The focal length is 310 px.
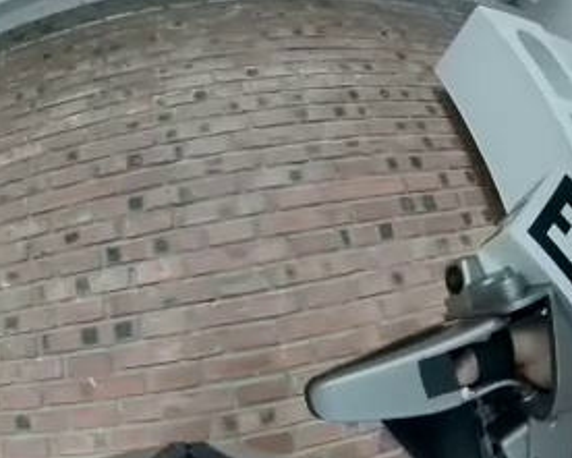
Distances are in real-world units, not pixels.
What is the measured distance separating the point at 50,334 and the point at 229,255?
1.466 ft

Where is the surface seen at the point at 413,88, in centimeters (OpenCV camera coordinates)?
(43.2, -46.3, 105.6)

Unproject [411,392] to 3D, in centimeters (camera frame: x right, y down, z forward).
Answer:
(6.6, 7.7, 14.6)

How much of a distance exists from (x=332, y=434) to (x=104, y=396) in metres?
0.504

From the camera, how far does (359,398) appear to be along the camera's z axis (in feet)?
0.495

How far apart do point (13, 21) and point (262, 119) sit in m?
1.082

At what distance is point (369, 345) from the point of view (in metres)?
0.699

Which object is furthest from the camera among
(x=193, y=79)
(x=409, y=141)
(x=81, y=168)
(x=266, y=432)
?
(x=409, y=141)

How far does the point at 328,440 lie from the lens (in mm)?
600

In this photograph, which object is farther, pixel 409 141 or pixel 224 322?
pixel 409 141

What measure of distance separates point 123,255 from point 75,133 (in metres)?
0.395

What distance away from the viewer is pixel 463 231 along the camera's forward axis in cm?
88.7

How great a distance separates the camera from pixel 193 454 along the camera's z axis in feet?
0.276

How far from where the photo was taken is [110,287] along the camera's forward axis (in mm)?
598

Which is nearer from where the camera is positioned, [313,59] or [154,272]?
[154,272]

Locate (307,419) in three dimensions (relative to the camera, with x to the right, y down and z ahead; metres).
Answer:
(0.067, 0.396, 0.605)

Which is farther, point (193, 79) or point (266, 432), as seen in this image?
point (193, 79)

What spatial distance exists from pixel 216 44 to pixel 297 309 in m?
0.834

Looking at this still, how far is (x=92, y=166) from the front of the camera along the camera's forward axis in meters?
0.694

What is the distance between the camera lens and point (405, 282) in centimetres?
78.0

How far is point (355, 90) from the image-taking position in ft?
3.220

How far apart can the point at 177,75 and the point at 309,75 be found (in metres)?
0.389

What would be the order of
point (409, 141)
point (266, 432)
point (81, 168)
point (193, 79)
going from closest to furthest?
point (266, 432) < point (81, 168) < point (193, 79) < point (409, 141)
